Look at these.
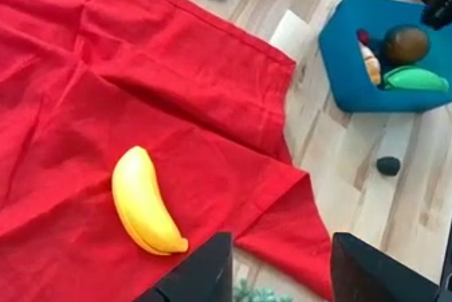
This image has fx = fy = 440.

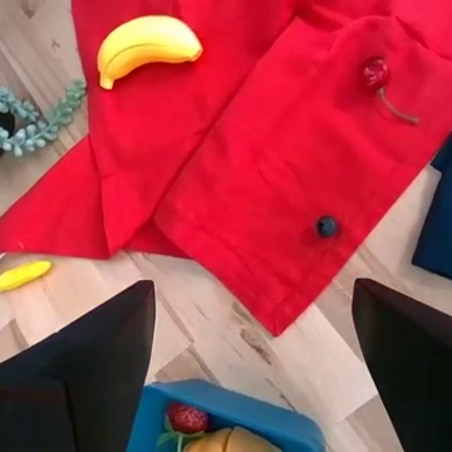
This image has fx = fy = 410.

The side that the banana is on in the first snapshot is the left.
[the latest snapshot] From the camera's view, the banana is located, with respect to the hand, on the left.
